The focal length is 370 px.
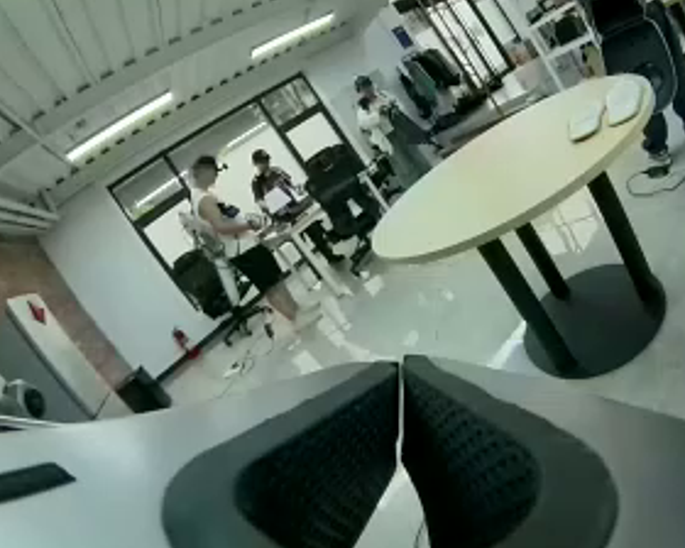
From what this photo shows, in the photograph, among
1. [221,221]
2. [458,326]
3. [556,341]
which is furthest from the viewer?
[221,221]

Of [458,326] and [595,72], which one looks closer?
[458,326]

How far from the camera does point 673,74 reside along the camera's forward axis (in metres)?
1.138

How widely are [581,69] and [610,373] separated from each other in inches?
154.58

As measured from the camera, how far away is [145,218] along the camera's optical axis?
16.840 ft

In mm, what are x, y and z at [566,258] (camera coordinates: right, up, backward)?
(1109, 35, -1667)

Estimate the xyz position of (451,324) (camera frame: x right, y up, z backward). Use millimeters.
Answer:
(576, -284, -1983)

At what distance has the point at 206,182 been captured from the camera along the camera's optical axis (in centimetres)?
313.8

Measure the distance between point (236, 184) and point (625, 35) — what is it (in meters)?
5.201

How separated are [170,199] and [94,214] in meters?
1.090

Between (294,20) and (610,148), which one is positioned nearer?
(610,148)

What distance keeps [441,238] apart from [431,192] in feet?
1.537

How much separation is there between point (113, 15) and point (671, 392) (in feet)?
12.399

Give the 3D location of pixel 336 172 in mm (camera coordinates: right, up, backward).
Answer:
(-68, 893, -3225)

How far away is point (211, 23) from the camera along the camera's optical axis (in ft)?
10.479

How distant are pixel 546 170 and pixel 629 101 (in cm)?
28.5

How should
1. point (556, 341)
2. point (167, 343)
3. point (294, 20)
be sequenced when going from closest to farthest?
point (556, 341), point (294, 20), point (167, 343)

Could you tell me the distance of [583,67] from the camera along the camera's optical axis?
3.169 m

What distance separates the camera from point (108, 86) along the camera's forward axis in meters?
2.957

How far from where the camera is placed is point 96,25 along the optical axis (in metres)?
2.184

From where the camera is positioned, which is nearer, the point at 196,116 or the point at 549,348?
the point at 549,348

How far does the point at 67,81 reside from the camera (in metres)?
2.590

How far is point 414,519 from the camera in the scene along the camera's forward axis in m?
1.186
